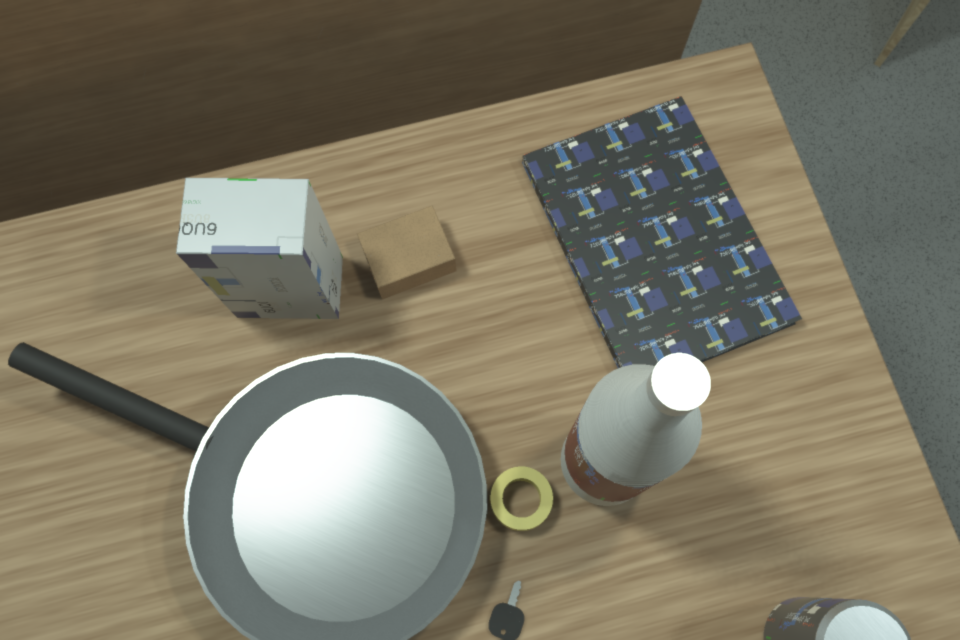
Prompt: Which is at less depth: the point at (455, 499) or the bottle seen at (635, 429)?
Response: That would be the bottle seen at (635, 429).

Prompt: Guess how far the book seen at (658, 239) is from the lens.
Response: 30.5 in, roughly.

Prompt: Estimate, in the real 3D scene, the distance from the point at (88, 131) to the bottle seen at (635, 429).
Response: Approximately 27.1 in.

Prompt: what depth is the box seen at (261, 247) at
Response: Looks like 24.5 in.

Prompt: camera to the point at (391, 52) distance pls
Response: The camera is 35.8 in from the point at (391, 52).

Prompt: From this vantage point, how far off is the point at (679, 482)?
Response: Somewhere near 28.7 in.

